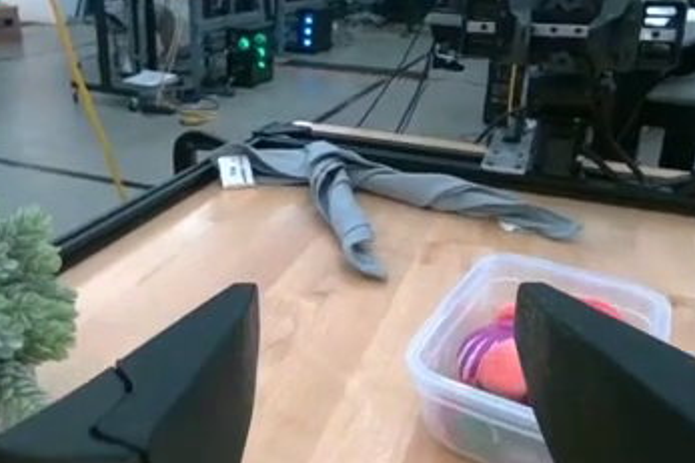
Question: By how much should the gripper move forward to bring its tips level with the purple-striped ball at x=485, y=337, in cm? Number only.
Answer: 22.6

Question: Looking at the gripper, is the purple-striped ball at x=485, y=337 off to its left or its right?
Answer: right

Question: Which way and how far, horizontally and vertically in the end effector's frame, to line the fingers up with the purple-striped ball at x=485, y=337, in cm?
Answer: 7.6 right, then 14.3 down

